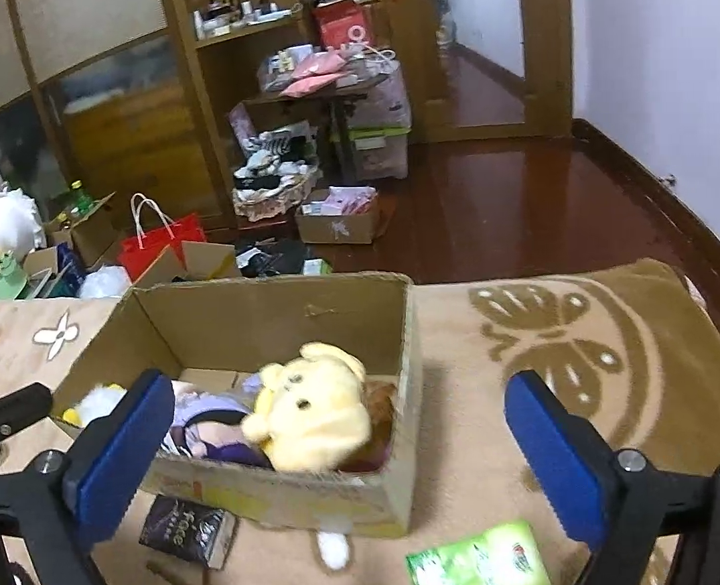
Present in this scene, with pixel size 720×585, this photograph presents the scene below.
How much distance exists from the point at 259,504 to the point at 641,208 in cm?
161.1

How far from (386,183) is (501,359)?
137.9cm

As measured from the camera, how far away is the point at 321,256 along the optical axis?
128.2 cm

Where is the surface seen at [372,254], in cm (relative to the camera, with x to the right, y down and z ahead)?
(3.9, -11.5, 127.3)

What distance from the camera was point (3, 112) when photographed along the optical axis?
117.0 cm

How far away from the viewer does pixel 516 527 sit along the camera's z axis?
204 mm

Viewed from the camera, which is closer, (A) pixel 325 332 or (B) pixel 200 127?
(A) pixel 325 332

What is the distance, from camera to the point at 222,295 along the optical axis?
312 mm

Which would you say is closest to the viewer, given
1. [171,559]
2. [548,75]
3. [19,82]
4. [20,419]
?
[20,419]

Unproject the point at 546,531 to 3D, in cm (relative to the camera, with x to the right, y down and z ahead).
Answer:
(12.4, 16.0, 22.0)

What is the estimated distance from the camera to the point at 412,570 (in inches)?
7.76

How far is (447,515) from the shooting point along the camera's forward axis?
247 millimetres

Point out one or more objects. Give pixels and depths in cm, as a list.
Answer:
- green tissue pack (478, 572): 18.8 cm
- yellow dog plush (315, 415): 19.9 cm
- small white pom-pom (335, 549): 24.2 cm
- dark tissue pack (188, 531): 24.1 cm

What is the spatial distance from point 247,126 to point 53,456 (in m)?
1.523

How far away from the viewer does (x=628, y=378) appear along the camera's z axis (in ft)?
0.989

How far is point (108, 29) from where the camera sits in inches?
38.33

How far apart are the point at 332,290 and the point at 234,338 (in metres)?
0.111

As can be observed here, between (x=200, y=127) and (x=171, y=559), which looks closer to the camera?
(x=171, y=559)
